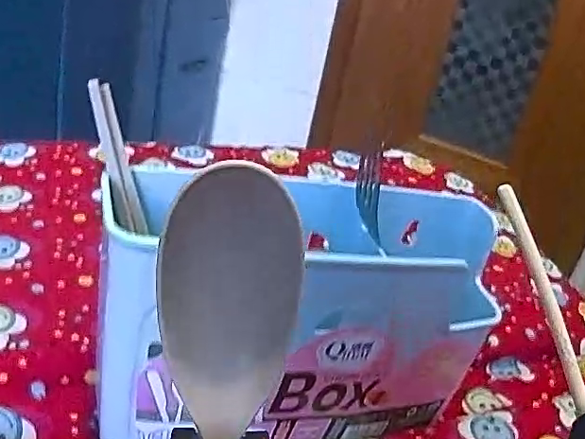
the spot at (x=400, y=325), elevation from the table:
72 mm
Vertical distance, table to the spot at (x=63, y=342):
0 mm
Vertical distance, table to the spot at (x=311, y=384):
42 mm
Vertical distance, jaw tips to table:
109 mm
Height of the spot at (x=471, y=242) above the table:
81 mm
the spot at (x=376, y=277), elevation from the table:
97 mm
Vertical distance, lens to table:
216 mm
